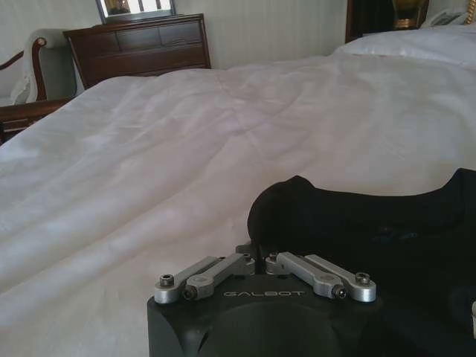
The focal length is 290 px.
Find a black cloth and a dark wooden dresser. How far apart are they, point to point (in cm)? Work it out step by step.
Black cloth: at (413, 242), depth ≈ 23.1 cm
Dark wooden dresser: at (158, 46), depth ≈ 253.3 cm
Offset in the image plane ≈ 149.1 cm
Depth offset = 253.3 - 23.1 = 230.2 cm
Total distance = √(offset in the image plane² + depth offset²) = √(149.1² + 230.2²) = 274.3 cm
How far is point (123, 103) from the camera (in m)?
0.843
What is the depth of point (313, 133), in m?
0.476
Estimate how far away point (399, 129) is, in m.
0.452
